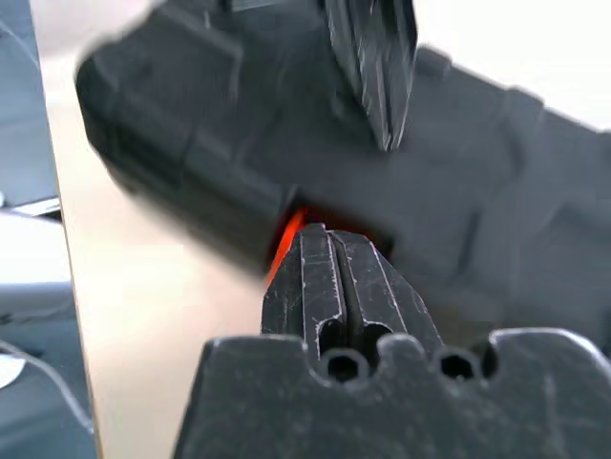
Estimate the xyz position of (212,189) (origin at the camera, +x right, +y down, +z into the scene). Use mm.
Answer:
(-31, -13, 129)

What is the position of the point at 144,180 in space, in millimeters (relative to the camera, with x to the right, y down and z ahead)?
(-61, -18, 146)

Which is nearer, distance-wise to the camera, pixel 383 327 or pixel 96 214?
pixel 383 327

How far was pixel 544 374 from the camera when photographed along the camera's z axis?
0.05 m

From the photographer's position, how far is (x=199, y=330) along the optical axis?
6.36 inches

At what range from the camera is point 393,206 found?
12.5 cm

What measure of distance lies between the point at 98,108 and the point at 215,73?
0.144 ft

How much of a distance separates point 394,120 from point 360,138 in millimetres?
14

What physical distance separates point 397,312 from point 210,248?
0.13 m

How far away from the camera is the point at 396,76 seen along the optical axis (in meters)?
0.14

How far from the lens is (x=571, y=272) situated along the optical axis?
13.4cm

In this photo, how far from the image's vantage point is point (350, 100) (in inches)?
5.80

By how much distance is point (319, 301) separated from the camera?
0.07 metres

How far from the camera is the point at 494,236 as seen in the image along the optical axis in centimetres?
13.3

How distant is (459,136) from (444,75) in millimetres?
35

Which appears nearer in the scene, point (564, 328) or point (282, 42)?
point (564, 328)
